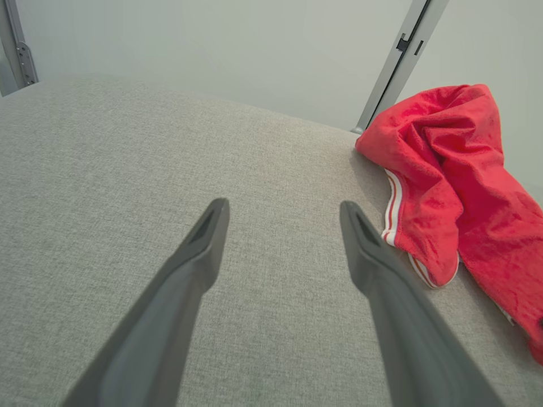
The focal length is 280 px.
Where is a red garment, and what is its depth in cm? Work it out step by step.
Pixel: (463, 210)
Edge pixels: (412, 265), (541, 210)
Size in the image = √((541 − 412)² + (265 − 210)²) = 140 px
True size ≈ 12.1 cm
Depth = focal length × true size ÷ size in the image = 280 × 12.1 ÷ 140 = 24.2 cm
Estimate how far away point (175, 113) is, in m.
0.36
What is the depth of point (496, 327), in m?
0.23
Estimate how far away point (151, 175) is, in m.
0.26
